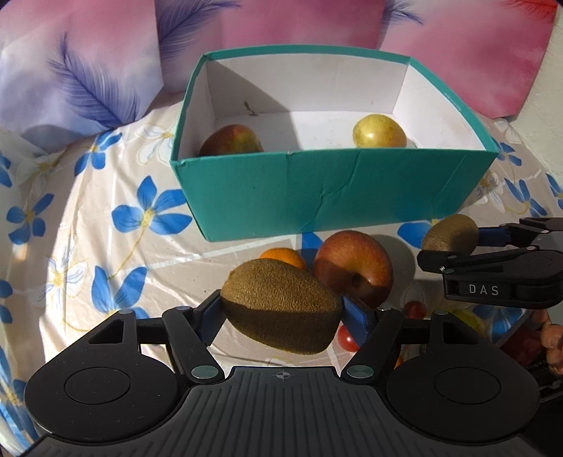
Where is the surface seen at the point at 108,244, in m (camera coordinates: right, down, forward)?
(-0.191, 0.013, 0.245)

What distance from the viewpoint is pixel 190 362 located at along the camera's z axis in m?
0.065

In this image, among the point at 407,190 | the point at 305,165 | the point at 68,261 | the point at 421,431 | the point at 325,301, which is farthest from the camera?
the point at 68,261

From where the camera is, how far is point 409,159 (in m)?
0.173

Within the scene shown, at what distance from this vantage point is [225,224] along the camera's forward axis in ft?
0.727

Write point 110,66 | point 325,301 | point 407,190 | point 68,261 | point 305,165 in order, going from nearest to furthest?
1. point 325,301
2. point 305,165
3. point 407,190
4. point 68,261
5. point 110,66

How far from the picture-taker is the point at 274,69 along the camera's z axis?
291 mm

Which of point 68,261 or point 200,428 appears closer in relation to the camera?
point 200,428

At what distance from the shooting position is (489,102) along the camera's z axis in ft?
1.245

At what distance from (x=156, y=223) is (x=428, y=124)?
1.160 feet

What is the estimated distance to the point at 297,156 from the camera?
0.161m

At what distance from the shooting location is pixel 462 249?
191 millimetres

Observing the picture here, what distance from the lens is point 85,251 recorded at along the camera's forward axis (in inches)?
9.42

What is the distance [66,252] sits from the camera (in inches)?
9.36

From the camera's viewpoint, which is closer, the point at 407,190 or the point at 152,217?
the point at 407,190

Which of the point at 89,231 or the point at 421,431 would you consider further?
the point at 89,231

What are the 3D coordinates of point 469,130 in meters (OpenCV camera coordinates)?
(0.203, -0.110, 0.216)

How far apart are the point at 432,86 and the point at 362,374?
341mm

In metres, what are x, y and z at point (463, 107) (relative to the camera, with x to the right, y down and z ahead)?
(0.201, -0.139, 0.216)

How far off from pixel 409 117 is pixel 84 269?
1.519 feet

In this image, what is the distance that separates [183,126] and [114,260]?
6.17 inches

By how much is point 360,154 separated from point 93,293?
0.909ft

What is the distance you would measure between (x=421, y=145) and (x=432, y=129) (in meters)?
0.034
